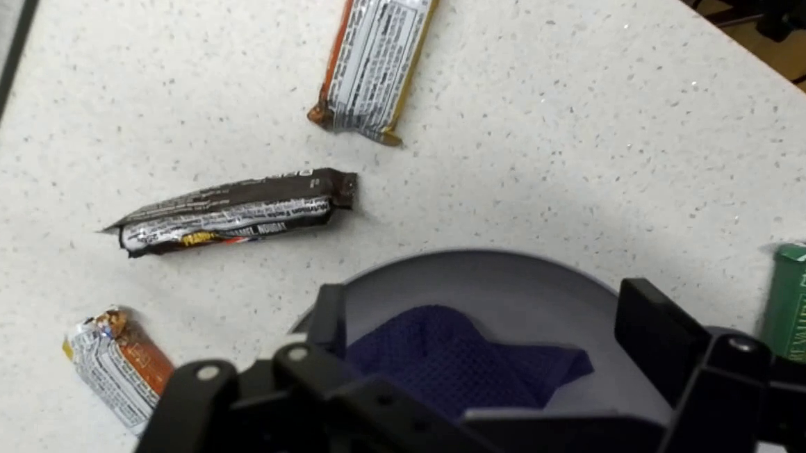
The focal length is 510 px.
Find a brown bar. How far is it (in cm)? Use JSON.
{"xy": [236, 212], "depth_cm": 26.6}
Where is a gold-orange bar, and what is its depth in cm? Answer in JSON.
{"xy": [378, 67], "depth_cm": 23.8}
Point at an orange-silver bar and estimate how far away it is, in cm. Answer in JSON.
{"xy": [121, 371], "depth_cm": 30.2}
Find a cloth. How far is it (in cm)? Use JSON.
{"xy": [438, 361], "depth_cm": 26.8}
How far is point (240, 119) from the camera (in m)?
0.275
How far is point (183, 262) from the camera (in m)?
0.306
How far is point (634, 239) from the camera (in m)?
0.289
